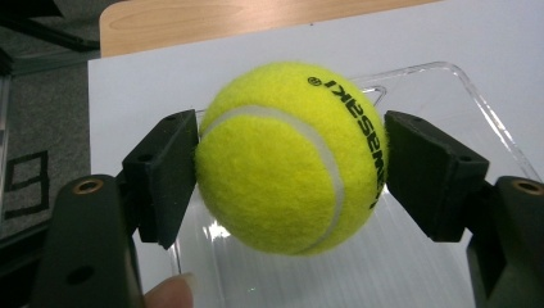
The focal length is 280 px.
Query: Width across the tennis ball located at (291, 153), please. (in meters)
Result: Looks like 0.064 m.
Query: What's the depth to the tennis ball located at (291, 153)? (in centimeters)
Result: The tennis ball located at (291, 153) sits about 8.2 cm away.
